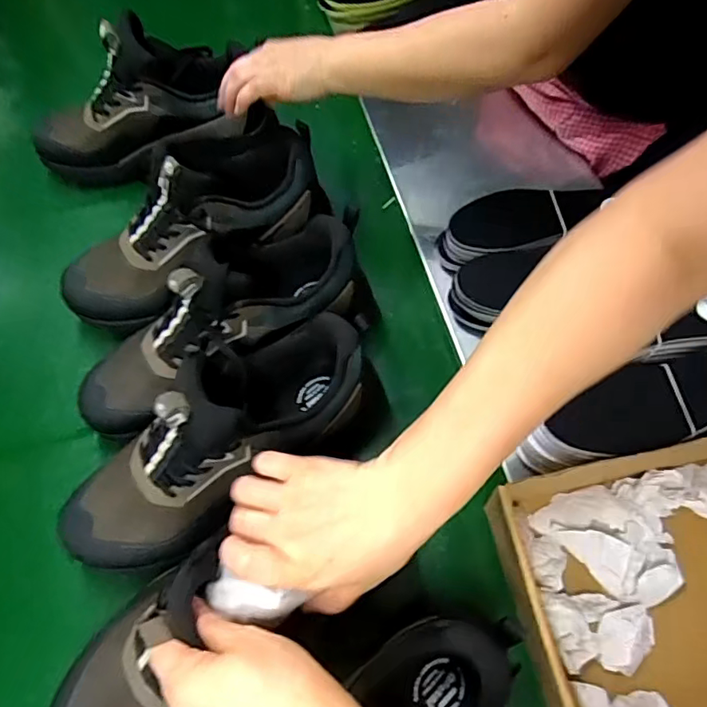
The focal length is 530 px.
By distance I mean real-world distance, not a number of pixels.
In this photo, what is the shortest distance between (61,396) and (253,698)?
43.0 cm

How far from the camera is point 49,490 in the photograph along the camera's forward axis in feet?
1.761

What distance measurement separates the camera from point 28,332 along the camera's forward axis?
628 mm

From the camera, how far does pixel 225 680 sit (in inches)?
11.22

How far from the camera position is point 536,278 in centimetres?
31.4

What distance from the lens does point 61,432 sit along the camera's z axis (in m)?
0.563

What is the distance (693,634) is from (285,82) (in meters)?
0.609

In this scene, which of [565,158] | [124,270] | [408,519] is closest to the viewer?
[408,519]

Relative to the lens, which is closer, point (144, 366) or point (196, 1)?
point (144, 366)

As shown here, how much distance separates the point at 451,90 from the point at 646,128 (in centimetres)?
26.5

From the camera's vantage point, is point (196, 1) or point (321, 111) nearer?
point (321, 111)

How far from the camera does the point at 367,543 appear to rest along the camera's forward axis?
0.323 m

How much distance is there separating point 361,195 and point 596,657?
21.06 inches

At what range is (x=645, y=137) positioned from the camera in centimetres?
59.9

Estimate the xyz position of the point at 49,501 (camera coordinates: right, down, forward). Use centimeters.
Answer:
(-30.5, 14.9, 53.2)

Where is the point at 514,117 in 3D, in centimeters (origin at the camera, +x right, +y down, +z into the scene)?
(20.2, -29.7, 66.6)

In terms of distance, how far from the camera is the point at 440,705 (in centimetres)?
39.9

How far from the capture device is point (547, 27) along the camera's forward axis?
1.334 feet

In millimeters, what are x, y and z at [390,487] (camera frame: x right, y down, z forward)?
(23, 82, 322)

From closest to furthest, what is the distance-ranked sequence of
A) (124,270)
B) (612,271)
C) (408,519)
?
1. (612,271)
2. (408,519)
3. (124,270)

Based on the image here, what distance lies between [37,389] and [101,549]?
239 millimetres

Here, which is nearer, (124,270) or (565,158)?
(124,270)

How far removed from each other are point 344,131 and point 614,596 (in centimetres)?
61.6
